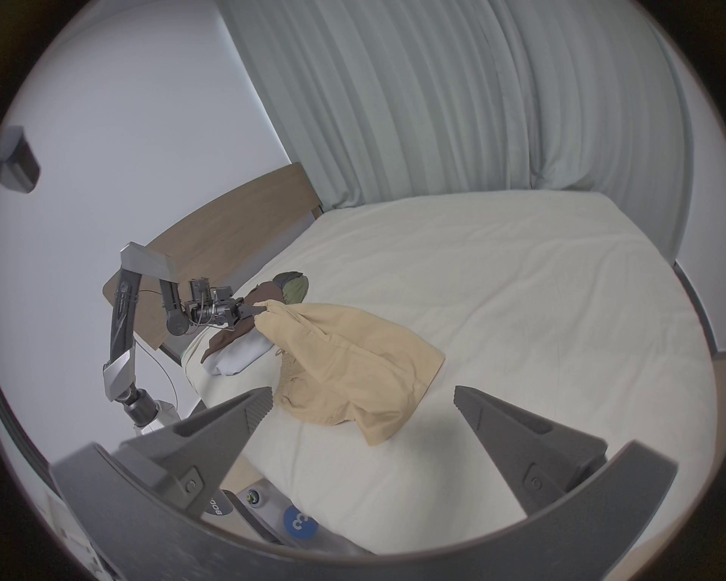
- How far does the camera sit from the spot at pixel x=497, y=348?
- about 327 mm
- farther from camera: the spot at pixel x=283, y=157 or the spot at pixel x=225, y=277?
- the spot at pixel x=283, y=157
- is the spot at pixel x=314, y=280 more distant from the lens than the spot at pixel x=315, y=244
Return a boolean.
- false
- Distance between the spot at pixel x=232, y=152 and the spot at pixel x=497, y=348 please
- about 1622 mm
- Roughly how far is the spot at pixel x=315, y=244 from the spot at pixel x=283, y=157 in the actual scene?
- about 897 mm
